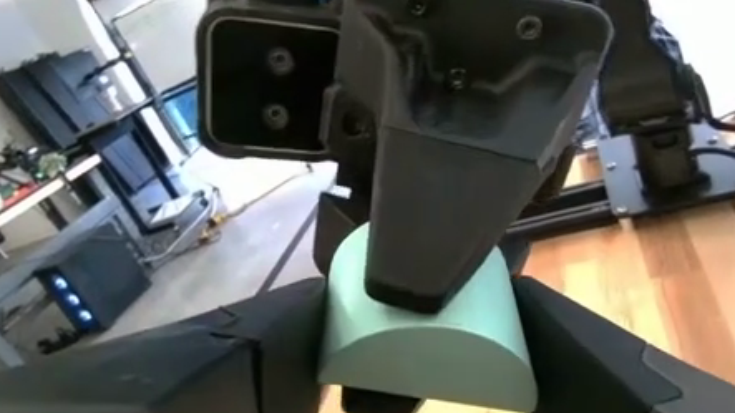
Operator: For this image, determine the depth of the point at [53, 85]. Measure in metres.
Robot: around 3.96 meters
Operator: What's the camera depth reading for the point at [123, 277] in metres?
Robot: around 3.33 meters
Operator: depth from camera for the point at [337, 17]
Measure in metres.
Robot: around 0.16 meters
